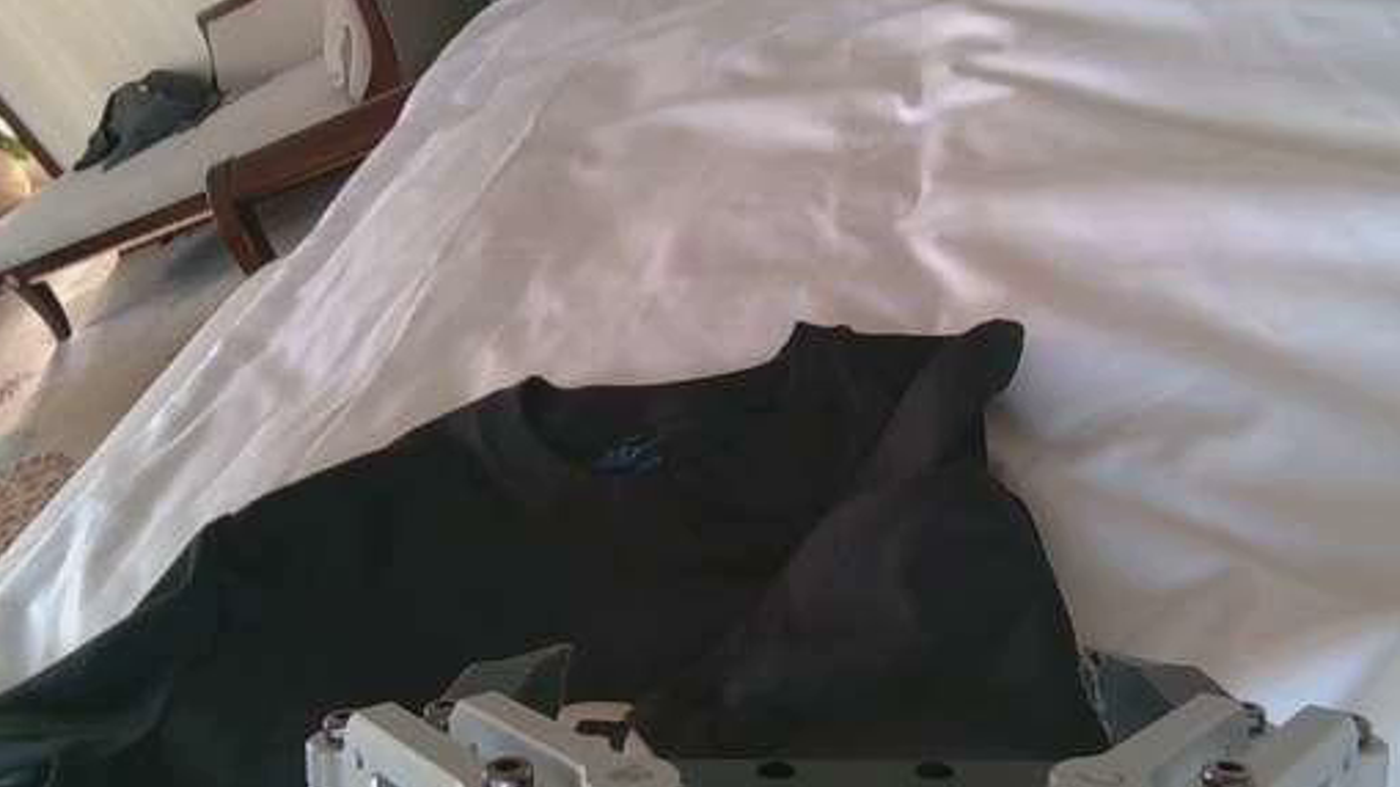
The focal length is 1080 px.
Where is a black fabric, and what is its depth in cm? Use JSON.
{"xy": [163, 103], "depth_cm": 339.0}
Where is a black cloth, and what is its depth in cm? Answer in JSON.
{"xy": [779, 557], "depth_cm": 45.0}
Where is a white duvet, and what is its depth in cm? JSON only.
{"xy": [1178, 67], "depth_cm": 60.2}
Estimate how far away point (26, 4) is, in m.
3.60
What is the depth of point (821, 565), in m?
0.40
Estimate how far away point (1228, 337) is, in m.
0.44
